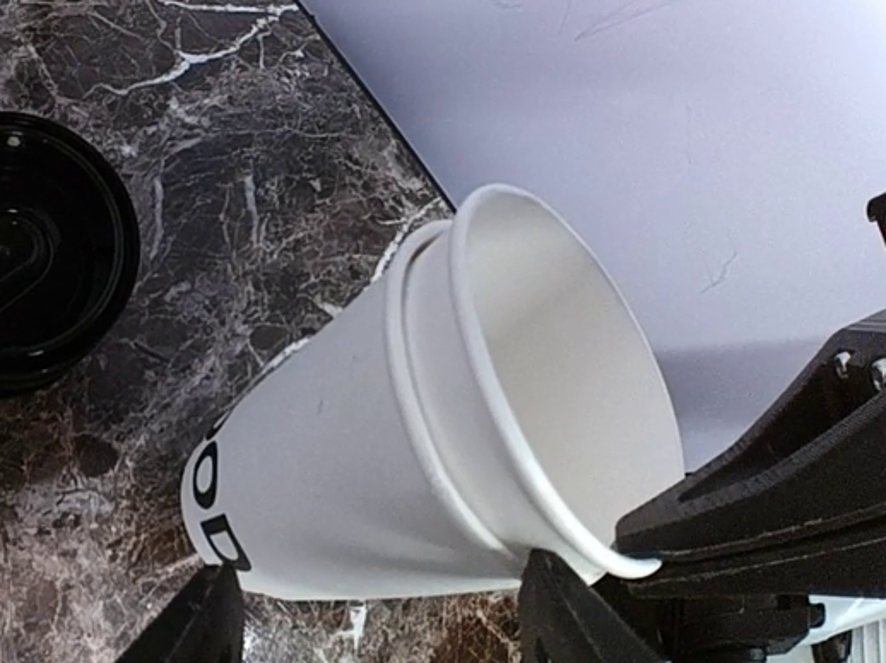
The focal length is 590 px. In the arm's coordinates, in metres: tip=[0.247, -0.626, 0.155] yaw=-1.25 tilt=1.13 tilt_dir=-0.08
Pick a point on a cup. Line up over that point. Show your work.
Cup: pixel (476, 417)
Going straight down, the gripper lands at: (136, 586)
Offset right in the image: about -0.006 m, after correcting for the viewing angle (in raw pixels, the point is right of the landing spot)
Offset up in the image: about 0.024 m
Image right, in the arm's axes = (cos(yaw), sin(yaw)) = (cos(-1.25), sin(-1.25)) = (0.315, -0.949)
Image up, in the arm's axes = (-sin(yaw), cos(yaw)) = (0.949, 0.315)
Move = offset right * image right + offset up * image up = -0.006 * (0.315, -0.949) + 0.024 * (0.949, 0.315) = (0.021, 0.013) m
New position = tip + move = (0.247, -0.626) + (0.021, 0.013) = (0.268, -0.613) m
Length of the move = sqrt(0.021^2 + 0.013^2) = 0.025 m
Lined up before moving (within 0.02 m)? 0.025 >= 0.02, so no
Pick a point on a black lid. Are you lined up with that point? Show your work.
Black lid: pixel (4, 234)
Going straight down, the gripper lands at: (136, 586)
Offset right in the image: about -0.078 m
Offset up in the image: about 0.100 m
Image right, in the arm's axes = (cos(yaw), sin(yaw)) = (cos(-1.25), sin(-1.25)) = (0.315, -0.949)
Image up, in the arm's axes = (-sin(yaw), cos(yaw)) = (0.949, 0.315)
Move = offset right * image right + offset up * image up = -0.078 * (0.315, -0.949) + 0.100 * (0.949, 0.315) = (0.070, 0.106) m
New position = tip + move = (0.247, -0.626) + (0.070, 0.106) = (0.317, -0.520) m
Length of the move = sqrt(0.070^2 + 0.106^2) = 0.127 m
Lined up (within 0.02 m)? 0.127 >= 0.02, so no
